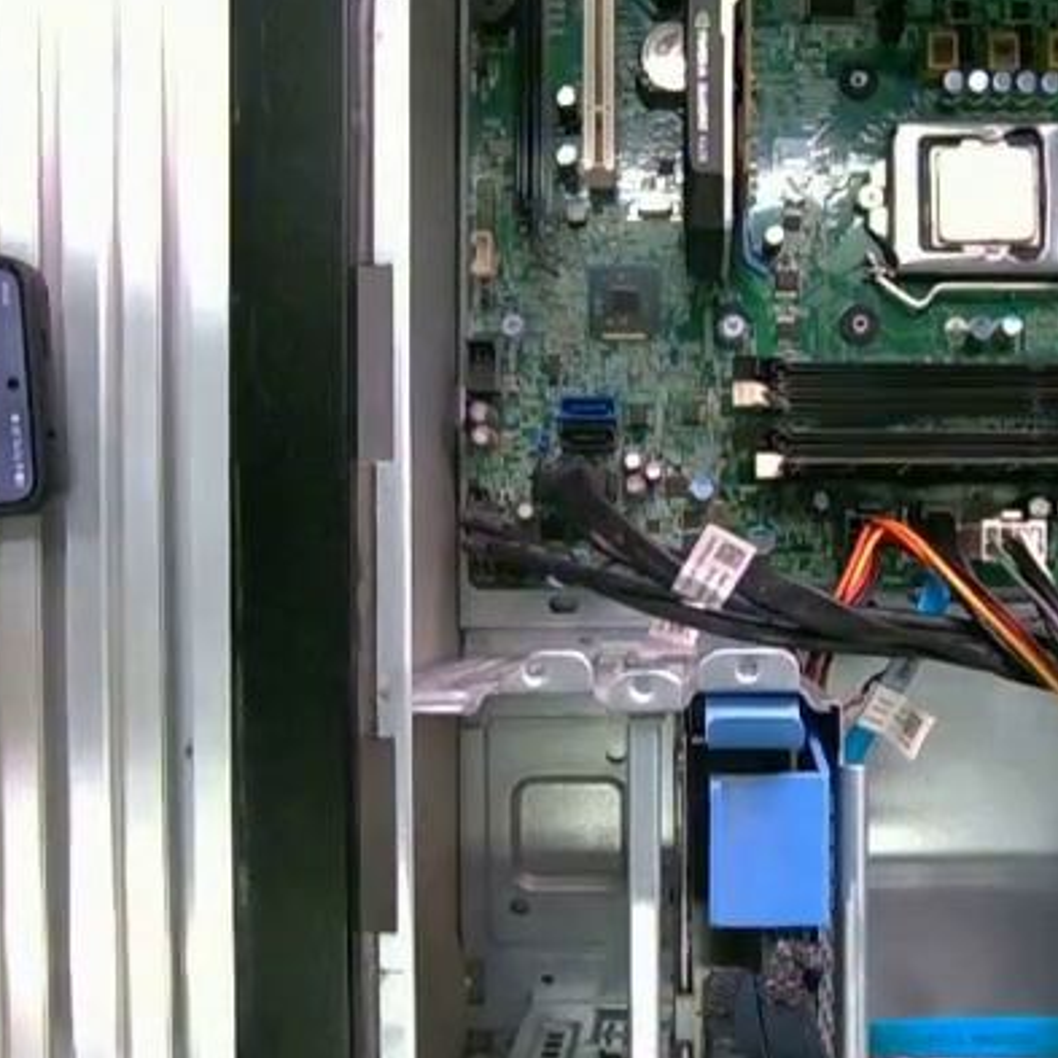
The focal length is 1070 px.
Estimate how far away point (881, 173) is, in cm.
32.3
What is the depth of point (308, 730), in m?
0.166
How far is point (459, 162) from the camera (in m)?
0.324
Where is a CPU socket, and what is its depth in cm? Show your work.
Location: (975, 203)
Edge pixels: (979, 121), (987, 288)
Apparent size = sqrt((987 - 979)^2 + (288 - 121)^2) = 167 px
Actual size: about 5.1 cm
Depth = focal length * actual size / apparent size = 1070 * 5.1 / 167 = 32.7 cm
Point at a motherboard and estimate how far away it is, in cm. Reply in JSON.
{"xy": [857, 230], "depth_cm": 32.4}
